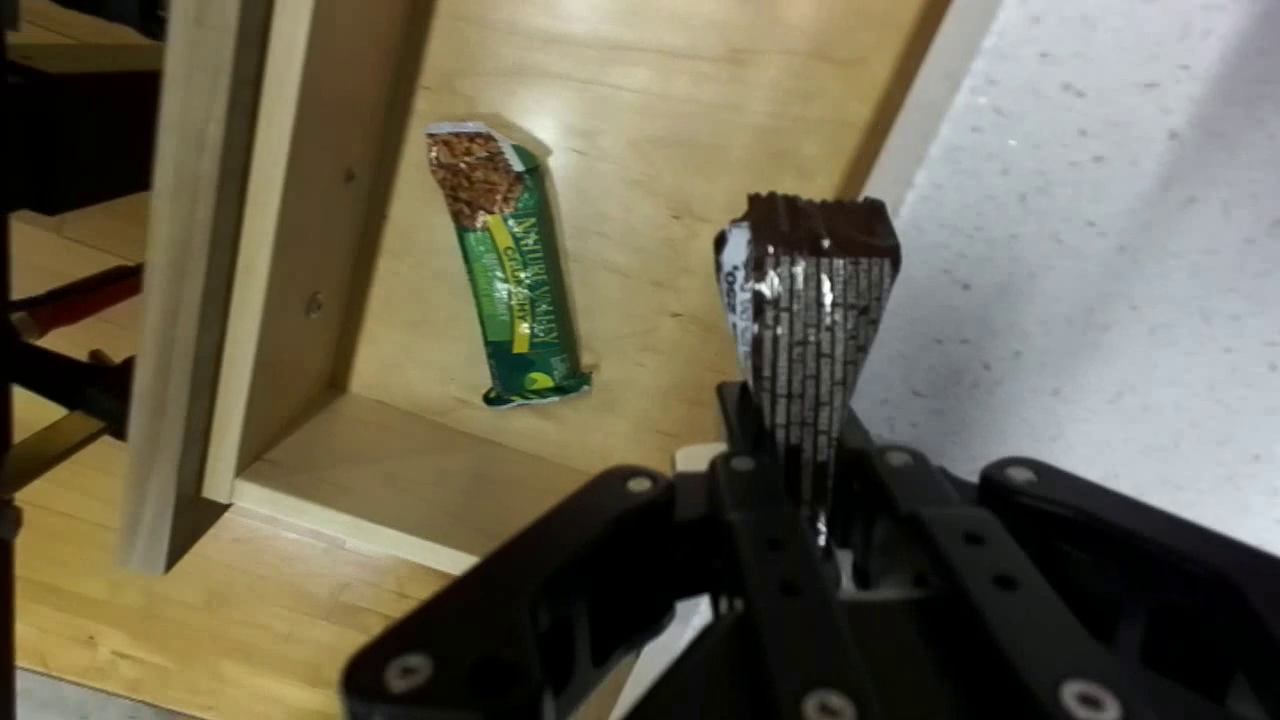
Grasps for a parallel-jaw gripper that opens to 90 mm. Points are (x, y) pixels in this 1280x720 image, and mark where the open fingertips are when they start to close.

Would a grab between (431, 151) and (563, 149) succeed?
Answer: No

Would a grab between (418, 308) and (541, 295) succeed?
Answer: No

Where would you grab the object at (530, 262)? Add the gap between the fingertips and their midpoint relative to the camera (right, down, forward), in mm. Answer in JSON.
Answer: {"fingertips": [[456, 271], [582, 255]], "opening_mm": 62, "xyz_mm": [-61, -42, 347]}

